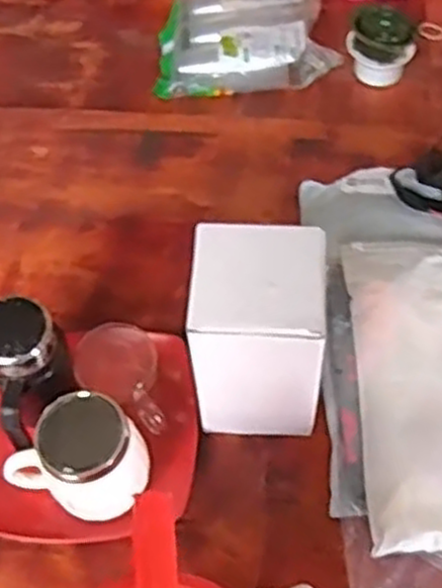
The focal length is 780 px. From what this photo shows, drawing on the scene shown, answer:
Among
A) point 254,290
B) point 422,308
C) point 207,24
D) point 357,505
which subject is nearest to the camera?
point 254,290

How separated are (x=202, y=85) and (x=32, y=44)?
289mm

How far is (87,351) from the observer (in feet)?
2.467

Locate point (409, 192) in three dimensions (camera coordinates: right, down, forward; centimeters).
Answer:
(22.0, -11.9, 90.1)

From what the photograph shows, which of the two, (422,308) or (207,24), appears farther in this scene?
(207,24)

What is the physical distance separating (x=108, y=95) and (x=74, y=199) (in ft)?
0.703

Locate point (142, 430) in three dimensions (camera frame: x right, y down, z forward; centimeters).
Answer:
(-7.4, 12.9, 73.8)

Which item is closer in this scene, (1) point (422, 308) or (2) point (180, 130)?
(1) point (422, 308)

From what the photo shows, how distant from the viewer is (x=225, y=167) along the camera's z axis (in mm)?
947

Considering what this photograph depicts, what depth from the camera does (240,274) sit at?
631 mm

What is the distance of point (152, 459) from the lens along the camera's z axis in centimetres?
73.0

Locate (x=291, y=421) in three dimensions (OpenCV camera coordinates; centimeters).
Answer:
(6.5, 11.8, 71.8)

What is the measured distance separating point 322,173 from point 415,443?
0.363 metres

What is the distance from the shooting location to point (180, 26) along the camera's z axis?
106.8 cm

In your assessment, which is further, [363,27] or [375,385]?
[363,27]

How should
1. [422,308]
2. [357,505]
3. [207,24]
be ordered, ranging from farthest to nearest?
[207,24] → [422,308] → [357,505]

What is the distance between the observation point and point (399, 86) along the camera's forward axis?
1.037 m

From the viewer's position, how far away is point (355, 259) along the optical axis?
0.815 metres

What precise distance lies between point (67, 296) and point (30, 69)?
40.8cm

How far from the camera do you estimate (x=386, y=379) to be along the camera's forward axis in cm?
74.0

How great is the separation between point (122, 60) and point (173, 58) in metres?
0.100

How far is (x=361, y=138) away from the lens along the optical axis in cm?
97.3

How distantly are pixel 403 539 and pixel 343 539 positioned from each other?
0.055 meters
